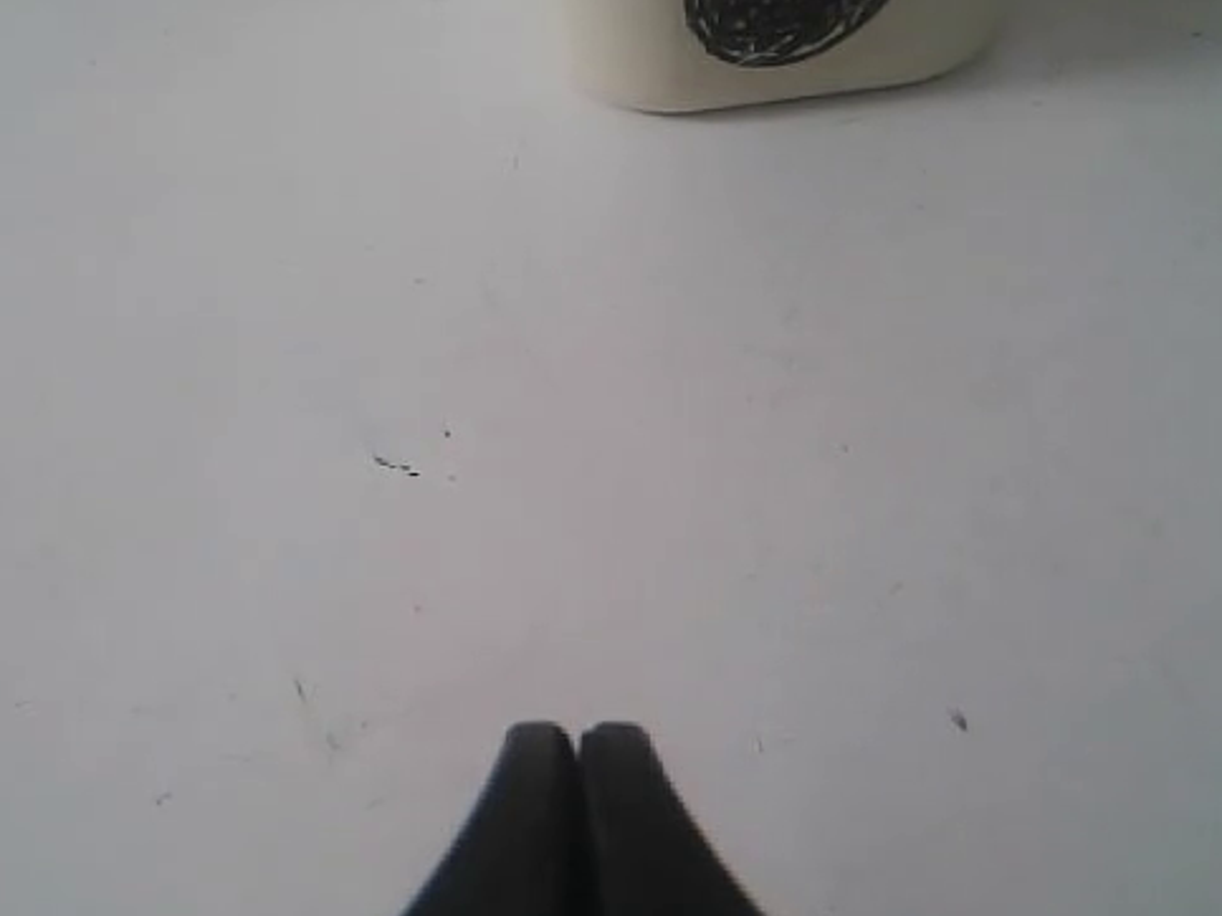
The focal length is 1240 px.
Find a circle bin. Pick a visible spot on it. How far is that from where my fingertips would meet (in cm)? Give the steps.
Where the fingertips would meet: at (574, 814), depth ~ 12.0 cm
Circle bin: at (790, 8), depth ~ 33.6 cm
Forward = object depth - fingertip depth = 33.6 - 12.0 = 21.6 cm
Right of the fingertips ~ 6.1 cm
Down from the fingertips ~ -15.9 cm
Total distance = sqrt(forward**2 + right**2 + down**2) = sqrt(21.6**2 + 6.1**2 + (-15.9)**2) = 27.5 cm
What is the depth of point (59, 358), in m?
0.35
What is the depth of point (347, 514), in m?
0.31
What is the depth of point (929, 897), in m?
0.24
